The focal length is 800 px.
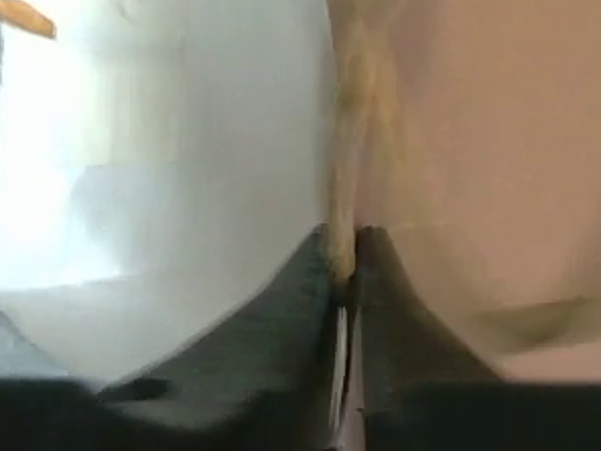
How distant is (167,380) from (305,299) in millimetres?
30

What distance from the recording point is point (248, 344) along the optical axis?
0.092 meters

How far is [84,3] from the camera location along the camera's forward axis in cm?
24.3

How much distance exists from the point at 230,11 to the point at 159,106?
0.039 meters

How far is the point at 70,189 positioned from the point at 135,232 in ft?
0.084

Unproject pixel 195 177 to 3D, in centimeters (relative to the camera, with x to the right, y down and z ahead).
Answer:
(-3.5, -1.6, 27.3)

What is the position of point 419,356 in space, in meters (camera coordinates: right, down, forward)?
(0.013, 0.014, 0.086)

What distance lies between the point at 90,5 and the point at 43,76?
26mm

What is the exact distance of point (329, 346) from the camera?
0.341 feet

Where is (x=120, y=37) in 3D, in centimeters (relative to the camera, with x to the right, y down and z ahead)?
(-5.6, -5.9, 25.1)

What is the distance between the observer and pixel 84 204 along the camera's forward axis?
0.266 metres

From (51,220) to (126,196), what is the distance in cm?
2.4

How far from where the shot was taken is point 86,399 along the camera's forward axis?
3.6cm

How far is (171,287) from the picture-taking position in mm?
282

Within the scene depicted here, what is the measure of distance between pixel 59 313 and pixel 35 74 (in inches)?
3.17

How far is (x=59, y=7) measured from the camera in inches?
9.45

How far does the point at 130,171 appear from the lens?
0.878 ft

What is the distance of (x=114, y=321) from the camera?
0.924 feet
